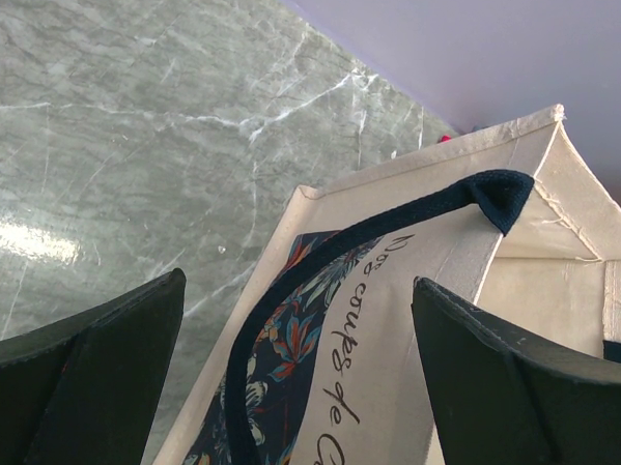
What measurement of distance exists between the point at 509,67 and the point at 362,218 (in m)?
0.298

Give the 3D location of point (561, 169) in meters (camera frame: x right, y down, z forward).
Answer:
(0.140, -0.035, 0.224)

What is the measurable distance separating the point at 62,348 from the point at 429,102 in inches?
21.41

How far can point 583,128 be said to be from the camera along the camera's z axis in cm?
52.5

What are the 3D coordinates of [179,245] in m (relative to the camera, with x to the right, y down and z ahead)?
(-0.113, 0.012, 0.353)

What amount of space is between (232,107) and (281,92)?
0.198 feet

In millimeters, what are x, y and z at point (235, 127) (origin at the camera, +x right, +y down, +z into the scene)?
(-72, -101, 392)

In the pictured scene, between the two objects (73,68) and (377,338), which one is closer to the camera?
(377,338)

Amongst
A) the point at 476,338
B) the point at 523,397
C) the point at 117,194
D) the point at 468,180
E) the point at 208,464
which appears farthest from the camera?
the point at 117,194

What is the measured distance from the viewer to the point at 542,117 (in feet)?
0.701

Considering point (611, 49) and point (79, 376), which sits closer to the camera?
point (79, 376)

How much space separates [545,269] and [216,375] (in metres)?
0.285

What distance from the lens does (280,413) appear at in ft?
0.790

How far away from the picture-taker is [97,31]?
1.088 feet

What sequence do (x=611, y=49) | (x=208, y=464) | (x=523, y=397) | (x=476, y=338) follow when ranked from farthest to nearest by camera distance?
1. (x=611, y=49)
2. (x=208, y=464)
3. (x=476, y=338)
4. (x=523, y=397)

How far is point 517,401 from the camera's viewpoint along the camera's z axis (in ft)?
0.237

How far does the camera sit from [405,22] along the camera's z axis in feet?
1.421

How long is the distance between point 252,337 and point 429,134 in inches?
16.11

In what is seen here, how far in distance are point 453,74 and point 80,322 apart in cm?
49.9

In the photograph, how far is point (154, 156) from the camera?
348mm

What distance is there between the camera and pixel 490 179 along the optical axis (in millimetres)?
186

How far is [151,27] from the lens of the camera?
0.356 meters

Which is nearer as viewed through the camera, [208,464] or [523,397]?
[523,397]
